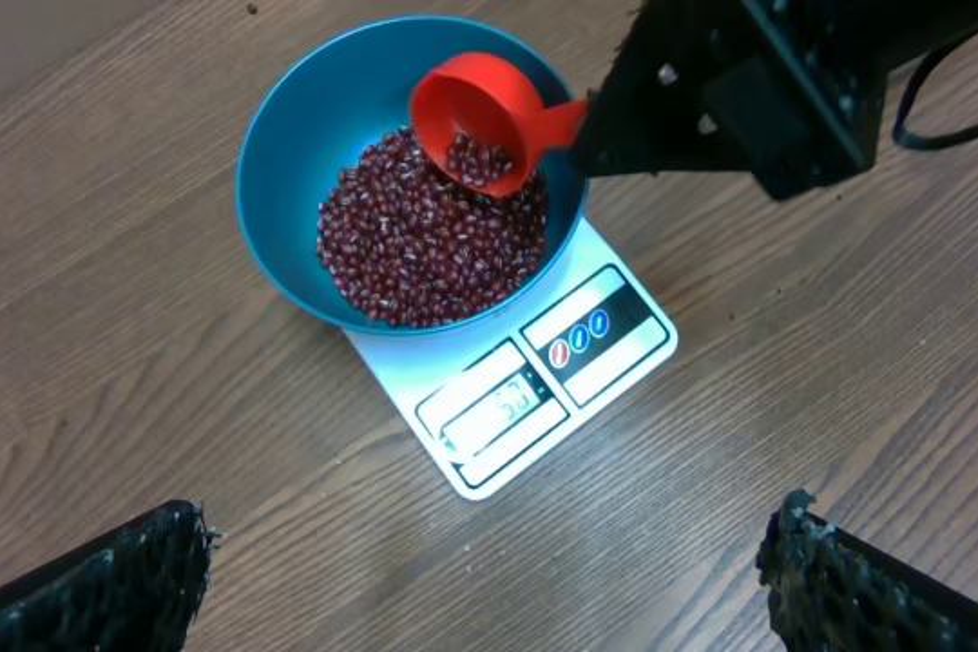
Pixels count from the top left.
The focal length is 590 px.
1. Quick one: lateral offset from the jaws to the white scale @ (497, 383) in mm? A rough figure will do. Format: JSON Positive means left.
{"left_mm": -2}
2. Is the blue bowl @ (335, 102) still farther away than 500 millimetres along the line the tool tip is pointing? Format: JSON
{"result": false}
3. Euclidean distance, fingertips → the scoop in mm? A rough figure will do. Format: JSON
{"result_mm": 207}
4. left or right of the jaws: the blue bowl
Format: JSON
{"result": "left"}
